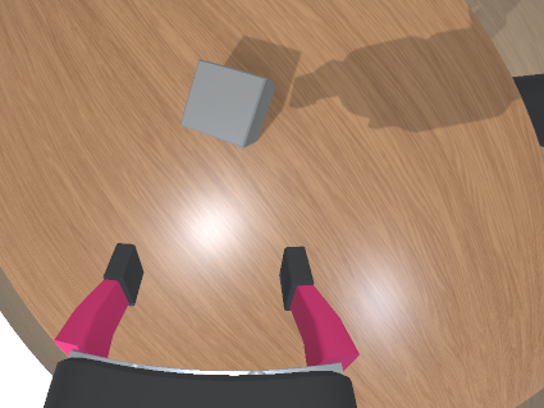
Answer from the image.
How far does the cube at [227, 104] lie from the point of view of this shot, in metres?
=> I'd estimate 0.177m.
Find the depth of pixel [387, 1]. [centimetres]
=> Around 17.7cm.
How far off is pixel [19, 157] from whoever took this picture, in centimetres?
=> That's 29.2cm.
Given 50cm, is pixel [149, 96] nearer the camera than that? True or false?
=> True
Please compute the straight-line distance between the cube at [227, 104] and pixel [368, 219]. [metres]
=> That's roughly 0.158m.
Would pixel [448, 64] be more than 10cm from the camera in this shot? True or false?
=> True
